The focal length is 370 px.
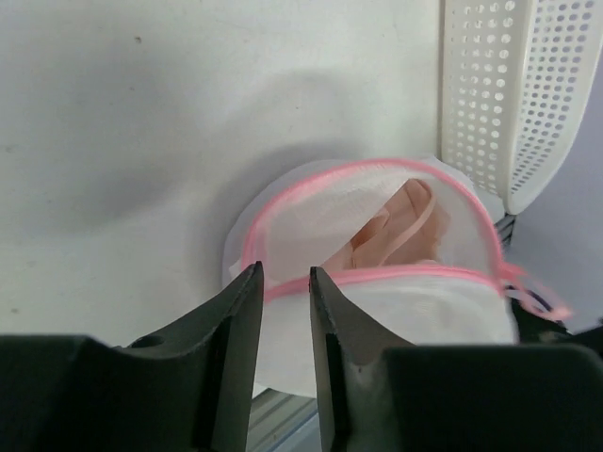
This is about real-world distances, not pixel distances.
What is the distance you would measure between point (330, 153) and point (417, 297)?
0.153 m

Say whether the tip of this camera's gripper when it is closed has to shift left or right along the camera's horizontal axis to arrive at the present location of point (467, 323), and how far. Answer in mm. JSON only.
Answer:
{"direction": "right", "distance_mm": 92}

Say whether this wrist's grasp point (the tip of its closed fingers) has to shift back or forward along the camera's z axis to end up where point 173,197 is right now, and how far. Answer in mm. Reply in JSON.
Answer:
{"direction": "forward", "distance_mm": 63}

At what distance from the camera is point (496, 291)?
0.181m

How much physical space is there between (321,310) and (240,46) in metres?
0.173

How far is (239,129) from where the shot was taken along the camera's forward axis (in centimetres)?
22.9

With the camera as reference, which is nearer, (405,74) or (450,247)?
(450,247)

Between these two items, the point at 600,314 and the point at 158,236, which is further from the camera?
the point at 600,314

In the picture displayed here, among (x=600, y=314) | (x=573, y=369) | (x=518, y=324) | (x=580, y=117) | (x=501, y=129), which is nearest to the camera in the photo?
(x=573, y=369)

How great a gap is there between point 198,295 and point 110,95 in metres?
0.132

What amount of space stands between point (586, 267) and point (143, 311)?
2.382ft

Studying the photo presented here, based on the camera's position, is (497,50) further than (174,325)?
Yes

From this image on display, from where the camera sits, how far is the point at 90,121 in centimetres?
17.2

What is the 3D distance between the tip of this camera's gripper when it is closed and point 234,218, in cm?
10.8

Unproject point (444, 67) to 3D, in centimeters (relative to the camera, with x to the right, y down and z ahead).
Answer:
(13.9, -15.6, 35.3)

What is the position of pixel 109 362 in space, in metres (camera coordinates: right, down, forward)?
(-0.020, 0.014, 0.039)

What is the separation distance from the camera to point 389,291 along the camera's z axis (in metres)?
0.167

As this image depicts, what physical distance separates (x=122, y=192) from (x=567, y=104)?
0.536 metres

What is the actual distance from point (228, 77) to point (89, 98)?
0.076 metres

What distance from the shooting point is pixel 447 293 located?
6.91 inches

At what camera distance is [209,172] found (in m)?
0.224

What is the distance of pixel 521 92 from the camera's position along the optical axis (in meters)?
0.302

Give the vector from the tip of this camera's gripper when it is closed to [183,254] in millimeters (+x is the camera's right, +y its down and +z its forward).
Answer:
(-67, -1, 80)

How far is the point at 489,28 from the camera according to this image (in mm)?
301

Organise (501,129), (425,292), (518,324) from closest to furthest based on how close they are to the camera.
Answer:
(425,292), (501,129), (518,324)

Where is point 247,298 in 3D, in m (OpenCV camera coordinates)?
(-0.016, 0.021, 0.109)

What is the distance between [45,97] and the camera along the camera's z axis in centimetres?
15.7
